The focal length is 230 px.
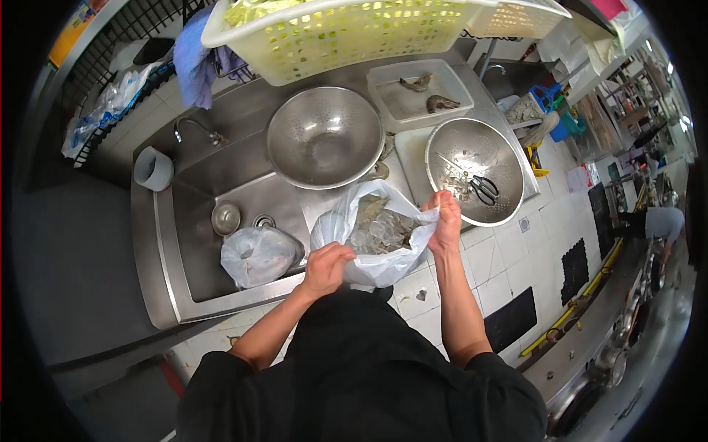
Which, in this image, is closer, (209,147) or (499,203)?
(499,203)

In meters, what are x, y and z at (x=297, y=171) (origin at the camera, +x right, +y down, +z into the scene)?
(-0.172, -0.121, 0.627)

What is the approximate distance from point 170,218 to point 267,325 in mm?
647

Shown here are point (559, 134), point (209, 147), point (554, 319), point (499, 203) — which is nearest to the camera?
point (499, 203)

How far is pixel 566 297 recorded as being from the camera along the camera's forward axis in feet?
4.299

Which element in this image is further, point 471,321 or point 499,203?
point 499,203

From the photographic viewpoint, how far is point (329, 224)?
0.536 metres

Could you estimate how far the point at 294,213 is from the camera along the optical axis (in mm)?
1056

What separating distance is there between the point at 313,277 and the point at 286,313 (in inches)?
3.86

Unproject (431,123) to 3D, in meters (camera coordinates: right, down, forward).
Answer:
(0.245, -0.298, 0.684)

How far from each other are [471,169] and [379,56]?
590 mm

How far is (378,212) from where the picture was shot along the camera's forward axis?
535mm

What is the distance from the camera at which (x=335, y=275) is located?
41.8 centimetres

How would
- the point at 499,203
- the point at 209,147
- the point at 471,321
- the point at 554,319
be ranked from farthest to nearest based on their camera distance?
the point at 554,319 > the point at 209,147 > the point at 499,203 > the point at 471,321

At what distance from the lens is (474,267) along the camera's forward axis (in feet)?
4.770

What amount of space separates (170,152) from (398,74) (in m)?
0.988

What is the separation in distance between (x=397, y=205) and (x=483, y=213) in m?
0.306

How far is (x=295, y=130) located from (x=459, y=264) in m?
0.600

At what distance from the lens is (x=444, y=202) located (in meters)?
0.423

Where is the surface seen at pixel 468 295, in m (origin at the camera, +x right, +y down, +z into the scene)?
(0.229, 0.170, 0.408)

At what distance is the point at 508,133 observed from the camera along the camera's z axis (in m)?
0.745

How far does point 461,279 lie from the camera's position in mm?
421

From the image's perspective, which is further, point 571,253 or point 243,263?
point 571,253
